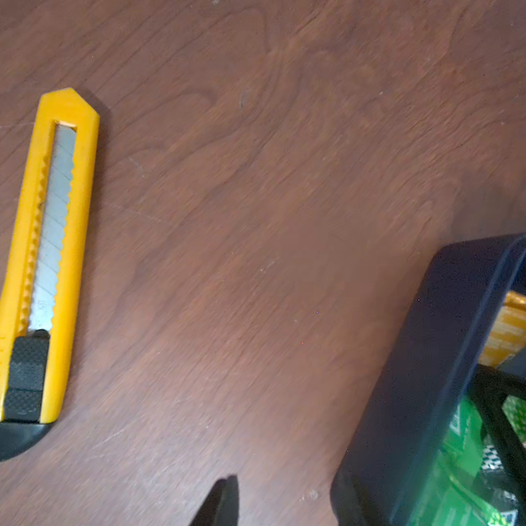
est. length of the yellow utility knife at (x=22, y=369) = 15.4 cm
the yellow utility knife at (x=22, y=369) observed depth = 14.2 cm
